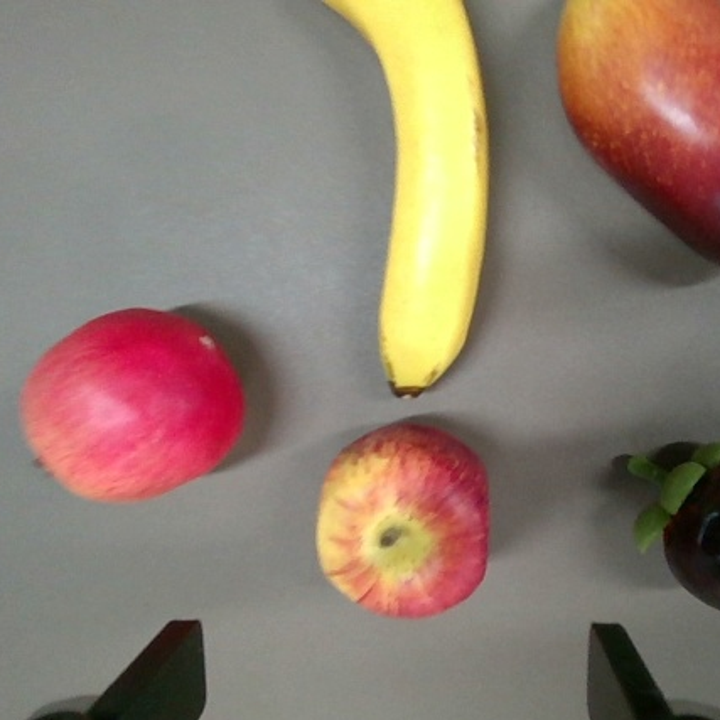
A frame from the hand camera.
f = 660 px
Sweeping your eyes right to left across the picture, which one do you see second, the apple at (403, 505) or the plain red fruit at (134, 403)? The plain red fruit.
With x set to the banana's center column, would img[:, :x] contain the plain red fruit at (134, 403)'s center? Yes.
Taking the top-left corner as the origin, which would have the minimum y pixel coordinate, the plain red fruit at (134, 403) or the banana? The banana.
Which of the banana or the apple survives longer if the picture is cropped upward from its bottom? The banana.
